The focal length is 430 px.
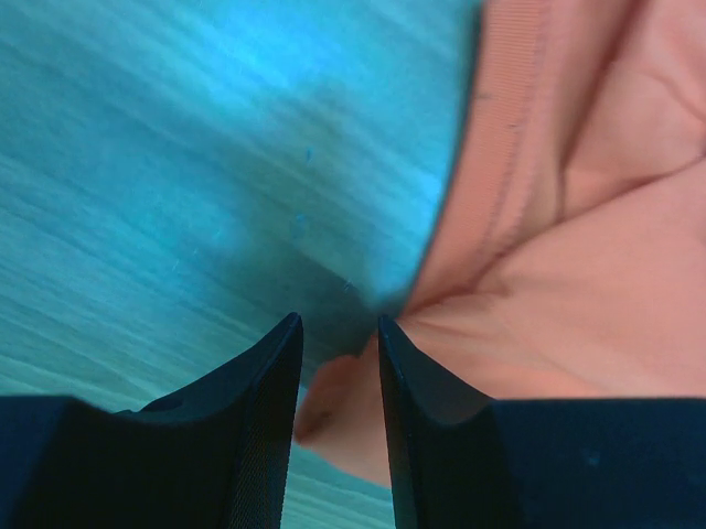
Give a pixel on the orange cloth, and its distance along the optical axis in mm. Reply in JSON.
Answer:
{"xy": [574, 276], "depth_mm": 164}

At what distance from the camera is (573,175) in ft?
0.51

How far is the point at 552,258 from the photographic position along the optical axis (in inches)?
6.33

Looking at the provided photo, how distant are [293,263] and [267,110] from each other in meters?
0.05

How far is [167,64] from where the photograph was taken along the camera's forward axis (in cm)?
12.8

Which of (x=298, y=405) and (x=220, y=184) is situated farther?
(x=298, y=405)

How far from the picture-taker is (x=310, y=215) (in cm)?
14.8

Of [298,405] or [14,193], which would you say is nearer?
[14,193]

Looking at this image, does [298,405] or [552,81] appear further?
[298,405]

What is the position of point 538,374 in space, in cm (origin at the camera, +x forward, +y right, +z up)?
(17.8, 7.6, -4.3)

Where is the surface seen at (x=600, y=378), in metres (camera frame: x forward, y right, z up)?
(0.183, 0.105, -0.046)

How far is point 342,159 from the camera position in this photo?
0.14 m

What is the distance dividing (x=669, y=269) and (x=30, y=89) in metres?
0.23

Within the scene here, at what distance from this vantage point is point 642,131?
0.486ft

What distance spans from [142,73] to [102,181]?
36 mm

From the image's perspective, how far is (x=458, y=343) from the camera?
166 mm

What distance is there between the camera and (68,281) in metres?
0.14

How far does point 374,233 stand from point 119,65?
0.308 ft
